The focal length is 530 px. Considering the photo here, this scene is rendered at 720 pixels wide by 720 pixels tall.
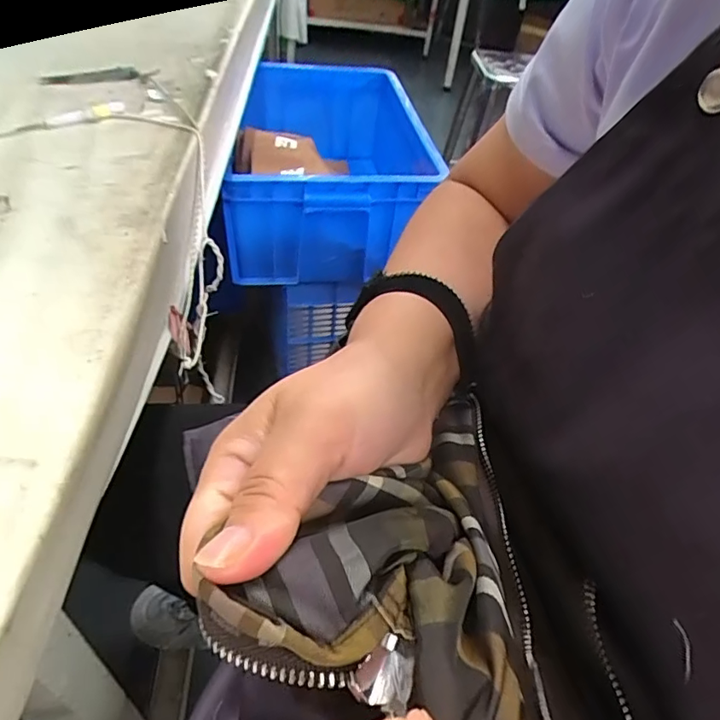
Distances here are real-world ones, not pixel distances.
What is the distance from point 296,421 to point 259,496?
2.6cm

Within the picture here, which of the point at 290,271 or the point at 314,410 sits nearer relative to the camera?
the point at 314,410

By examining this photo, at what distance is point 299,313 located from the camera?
1066 millimetres

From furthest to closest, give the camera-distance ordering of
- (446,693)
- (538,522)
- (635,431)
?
(538,522), (635,431), (446,693)

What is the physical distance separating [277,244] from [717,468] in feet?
2.75

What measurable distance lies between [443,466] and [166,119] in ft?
1.86

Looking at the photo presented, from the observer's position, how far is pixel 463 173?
1.178 ft

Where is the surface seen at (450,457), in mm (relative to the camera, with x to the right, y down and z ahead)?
(44, 48, 260)

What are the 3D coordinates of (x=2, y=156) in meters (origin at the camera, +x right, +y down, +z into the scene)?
(-0.329, -0.187, 0.491)

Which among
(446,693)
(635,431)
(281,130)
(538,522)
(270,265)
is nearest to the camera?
(446,693)

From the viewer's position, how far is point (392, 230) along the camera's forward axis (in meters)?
0.89

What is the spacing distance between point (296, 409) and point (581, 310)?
10.4 centimetres

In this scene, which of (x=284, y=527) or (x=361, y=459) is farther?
(x=361, y=459)

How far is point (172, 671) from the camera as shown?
0.76 meters

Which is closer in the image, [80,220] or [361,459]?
[361,459]

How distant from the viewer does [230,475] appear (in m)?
0.18

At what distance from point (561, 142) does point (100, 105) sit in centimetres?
54.5

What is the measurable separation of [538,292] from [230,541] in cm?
13.9

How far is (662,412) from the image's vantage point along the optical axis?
6.08 inches

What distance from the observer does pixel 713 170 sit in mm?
161

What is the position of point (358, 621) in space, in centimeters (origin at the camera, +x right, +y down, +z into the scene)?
(0.0, 6.7, 13.7)

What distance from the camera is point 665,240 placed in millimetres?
171

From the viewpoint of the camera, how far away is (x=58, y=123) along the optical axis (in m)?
0.57
